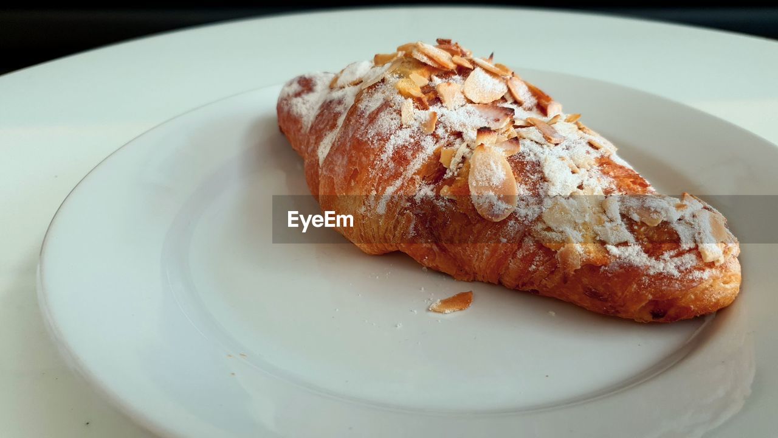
Prompt: Measure the croissant near column 501, row 185 to the toasted almond flake near column 492, row 184, straight line. Reply in plain English.
Response: I'd say 0.3 cm.

Prompt: please estimate depth for the toasted almond flake near column 492, row 184
Reply in plain English.
Response: Around 27.6 cm.

Prompt: How far do you reckon the surface at column 400, row 239 is from the surface at column 256, row 333? Reply in plain English.
Response: That's roughly 5.7 cm.

Prompt: Let me know the depth of the surface at column 400, row 239. Reply in plain English.
Response: 29.7 cm, roughly.

